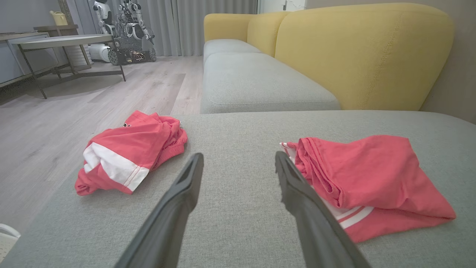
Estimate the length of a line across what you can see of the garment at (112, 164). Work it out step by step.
True size ~ 20.3 cm
Edge pixels: (77, 193), (172, 117)
Size in the image = sqrt((172 - 77)**2 + (193 - 117)**2) = 122 px
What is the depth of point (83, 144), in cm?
100.5
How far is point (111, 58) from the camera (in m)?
2.659
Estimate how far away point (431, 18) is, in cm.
54.3
